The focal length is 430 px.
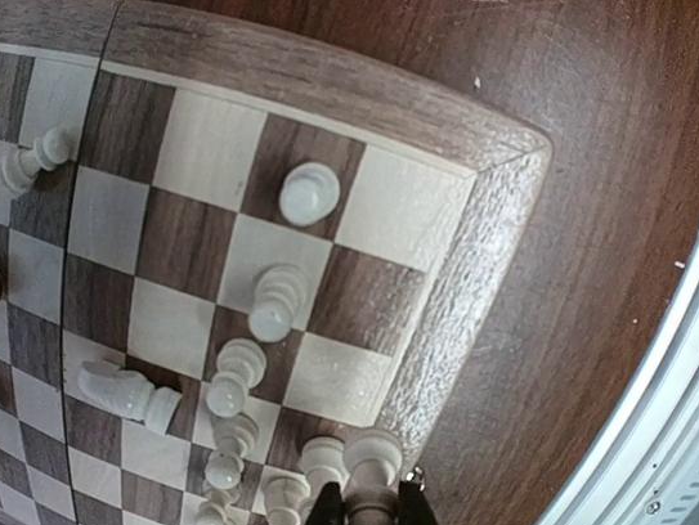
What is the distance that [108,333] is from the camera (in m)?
0.137

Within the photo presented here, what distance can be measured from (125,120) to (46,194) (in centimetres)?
4.1

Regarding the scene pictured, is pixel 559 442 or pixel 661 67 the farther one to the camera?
pixel 559 442

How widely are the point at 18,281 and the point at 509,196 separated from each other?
175mm

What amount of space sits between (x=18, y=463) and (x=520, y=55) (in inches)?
11.35

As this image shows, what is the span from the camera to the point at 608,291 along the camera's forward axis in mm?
157

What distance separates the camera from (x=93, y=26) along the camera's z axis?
0.108 meters

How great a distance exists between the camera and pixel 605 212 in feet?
0.485

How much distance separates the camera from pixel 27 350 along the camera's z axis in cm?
14.0

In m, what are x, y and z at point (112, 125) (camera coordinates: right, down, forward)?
(-0.074, -0.043, 0.117)

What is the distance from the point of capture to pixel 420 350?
13.8 centimetres

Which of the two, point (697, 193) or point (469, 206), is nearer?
point (469, 206)

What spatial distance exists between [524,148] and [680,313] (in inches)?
4.82

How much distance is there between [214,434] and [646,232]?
18.6 centimetres

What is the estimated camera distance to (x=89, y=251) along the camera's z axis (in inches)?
5.06

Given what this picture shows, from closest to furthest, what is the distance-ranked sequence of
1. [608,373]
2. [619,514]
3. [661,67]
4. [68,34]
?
1. [68,34]
2. [661,67]
3. [608,373]
4. [619,514]

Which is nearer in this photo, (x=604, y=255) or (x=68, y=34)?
(x=68, y=34)

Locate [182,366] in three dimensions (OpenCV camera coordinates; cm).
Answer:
(-5.8, 3.5, 14.0)

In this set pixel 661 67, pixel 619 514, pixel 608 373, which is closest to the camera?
pixel 661 67

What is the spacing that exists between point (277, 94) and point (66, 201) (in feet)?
0.260

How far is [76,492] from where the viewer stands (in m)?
0.162

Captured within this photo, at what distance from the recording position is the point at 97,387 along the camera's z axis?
0.411 ft

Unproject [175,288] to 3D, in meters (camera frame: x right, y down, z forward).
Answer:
(-0.056, 0.008, 0.132)
